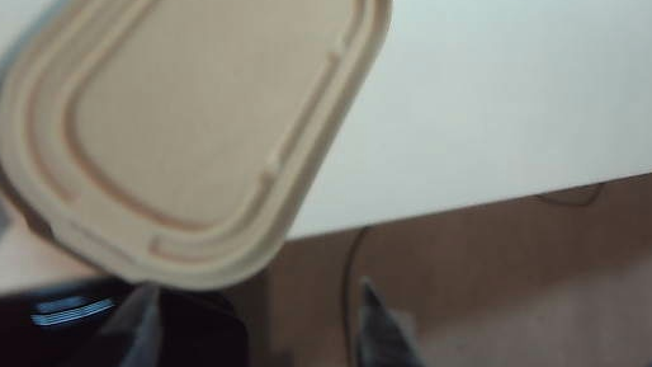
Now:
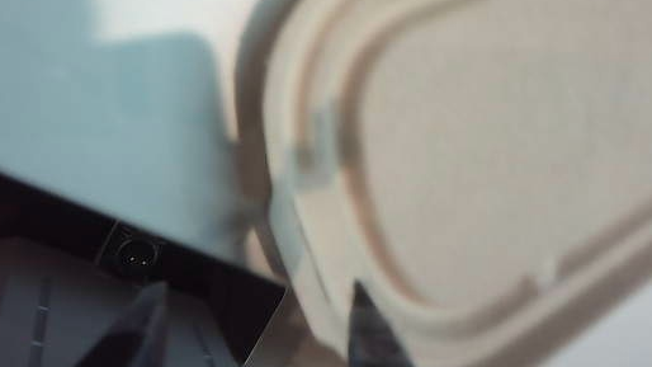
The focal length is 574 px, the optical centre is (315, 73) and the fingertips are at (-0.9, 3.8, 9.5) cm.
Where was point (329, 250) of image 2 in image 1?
[120, 234]
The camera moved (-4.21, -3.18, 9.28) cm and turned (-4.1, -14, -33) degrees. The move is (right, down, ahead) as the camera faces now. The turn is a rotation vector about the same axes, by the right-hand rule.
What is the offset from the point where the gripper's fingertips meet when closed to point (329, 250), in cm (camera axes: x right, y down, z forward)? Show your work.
Same point in image 1: (120, 234)
Lens distortion: small
With the camera's turn undone = (120, 234) rotated by (4.1, 14, 33) degrees = (221, 100)
Parallax in y = 100 - 250 = -150 px
Pixels from centre = 100 - 73 = 27 px
Depth = (focal length * move down - pixels from centre * move ahead) / parallax = (574 * (-3.18) - 27 * 9.28) / (-150) = (-1825.32 - 250.56) / (-150) = -2075.88 / (-150) = 13.8 cm
Right of the camera = (x - centre x) * depth / focal length = (329 - 315) * 13.8 / 574 = 0.3 cm
Down from the camera = (y - centre y) * depth / focal length = (250 - 73) * 13.8 / 574 = 4.3 cm
From the fingertips = (right, down, depth) - fingertips = (0.3, 4.3, 13.8) - (-0.9, 3.8, 9.5) = (1.2, 0.5, 4.3) cm
Would the fingertips close on that exact spot? no
